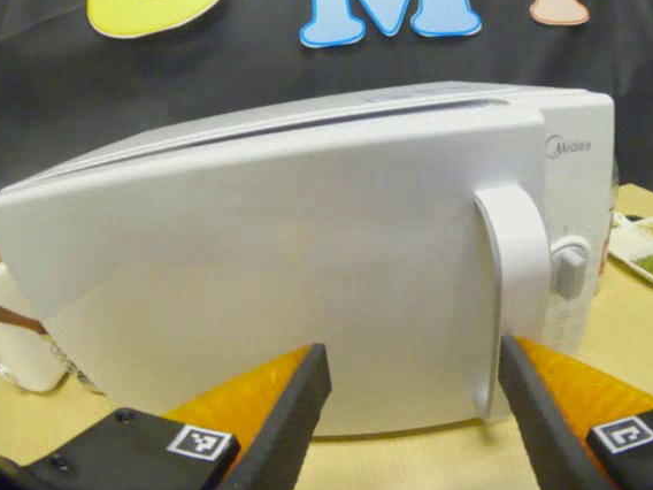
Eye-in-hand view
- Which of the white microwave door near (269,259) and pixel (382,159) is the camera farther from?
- the white microwave door near (269,259)
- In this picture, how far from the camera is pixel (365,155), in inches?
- 5.5 in
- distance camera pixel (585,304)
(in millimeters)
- 222 mm
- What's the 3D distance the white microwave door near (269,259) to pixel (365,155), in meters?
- 0.068 m
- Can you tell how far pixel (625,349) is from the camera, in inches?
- 10.0 in
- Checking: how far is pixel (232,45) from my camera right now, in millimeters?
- 514 mm
